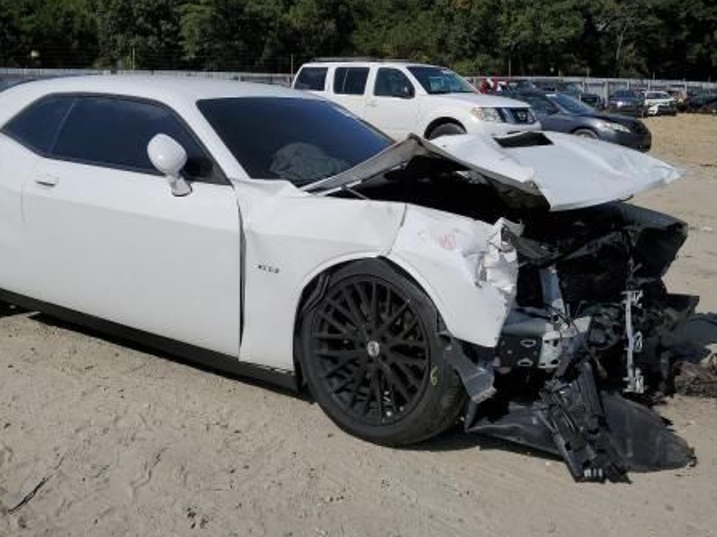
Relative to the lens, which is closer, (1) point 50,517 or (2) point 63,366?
(1) point 50,517

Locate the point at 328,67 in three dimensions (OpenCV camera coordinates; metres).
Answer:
(-0.54, -3.67, 15.71)

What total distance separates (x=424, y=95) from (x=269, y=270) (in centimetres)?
1157

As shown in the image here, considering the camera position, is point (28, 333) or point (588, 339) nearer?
point (588, 339)

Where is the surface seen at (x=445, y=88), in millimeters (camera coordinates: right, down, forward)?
(1557, -3230, 15568)

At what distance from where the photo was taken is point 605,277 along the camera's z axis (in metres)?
4.09

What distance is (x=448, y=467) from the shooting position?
3.60 meters

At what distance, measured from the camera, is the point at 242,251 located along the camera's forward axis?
3.86 m

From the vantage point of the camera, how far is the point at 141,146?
4338mm

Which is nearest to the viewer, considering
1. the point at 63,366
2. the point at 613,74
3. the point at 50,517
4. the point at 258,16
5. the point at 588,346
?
the point at 50,517

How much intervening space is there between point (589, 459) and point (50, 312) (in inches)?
116

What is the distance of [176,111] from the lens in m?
4.29

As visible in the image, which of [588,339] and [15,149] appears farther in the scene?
[15,149]

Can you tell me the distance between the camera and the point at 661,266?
4509 mm

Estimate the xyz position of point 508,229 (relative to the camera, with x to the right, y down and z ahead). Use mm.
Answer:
(596, -158, 3502)

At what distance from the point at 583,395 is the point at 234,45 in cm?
5050

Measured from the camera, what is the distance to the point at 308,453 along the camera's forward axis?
3674 mm

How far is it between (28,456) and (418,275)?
1785 millimetres

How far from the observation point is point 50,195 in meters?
4.45

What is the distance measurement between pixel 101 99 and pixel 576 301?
2674 mm

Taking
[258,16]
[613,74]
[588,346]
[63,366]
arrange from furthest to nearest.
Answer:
[613,74] → [258,16] → [63,366] → [588,346]

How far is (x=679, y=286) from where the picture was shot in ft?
22.2

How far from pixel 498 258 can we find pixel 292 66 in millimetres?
47144
